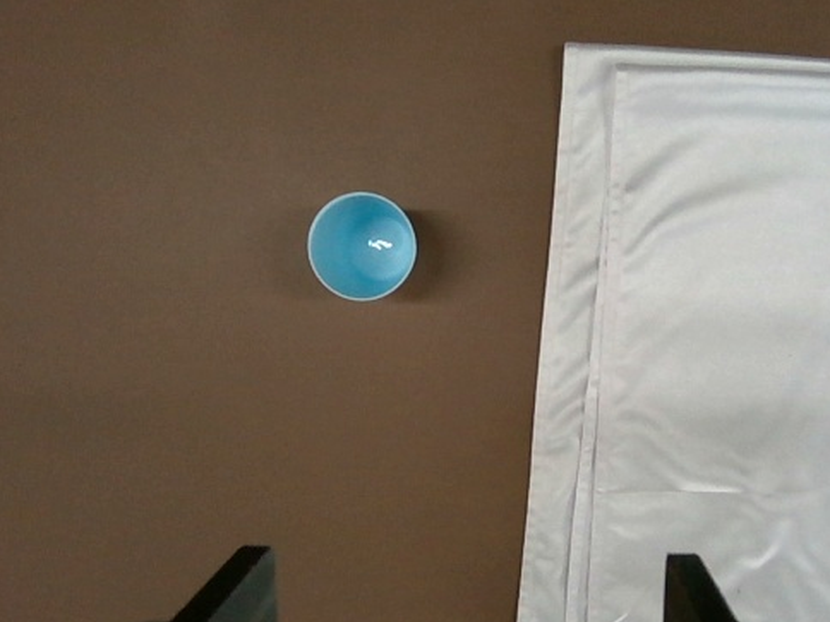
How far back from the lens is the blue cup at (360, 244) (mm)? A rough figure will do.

549 millimetres

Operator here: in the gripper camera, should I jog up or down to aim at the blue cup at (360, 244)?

up

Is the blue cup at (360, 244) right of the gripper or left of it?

left

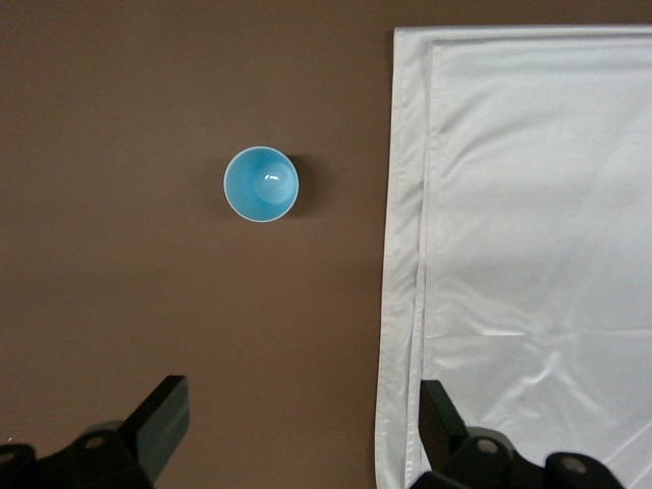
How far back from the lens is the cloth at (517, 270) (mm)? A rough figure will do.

490 millimetres

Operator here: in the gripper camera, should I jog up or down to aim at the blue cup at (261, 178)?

up

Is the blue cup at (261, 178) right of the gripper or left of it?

left

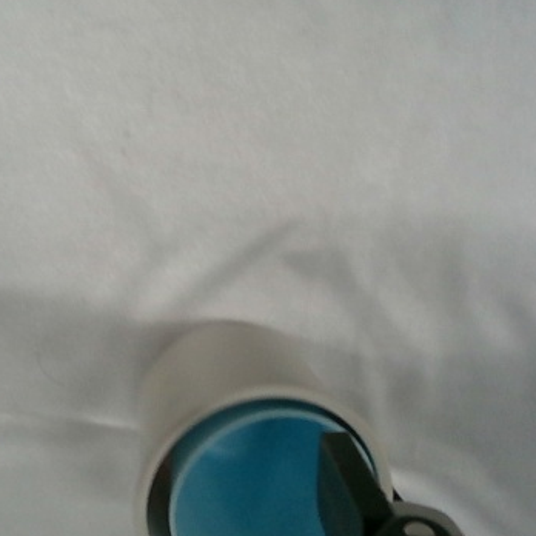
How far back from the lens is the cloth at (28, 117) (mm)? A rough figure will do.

263 millimetres

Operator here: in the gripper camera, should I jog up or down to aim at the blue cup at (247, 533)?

down

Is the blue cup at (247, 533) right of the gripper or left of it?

right

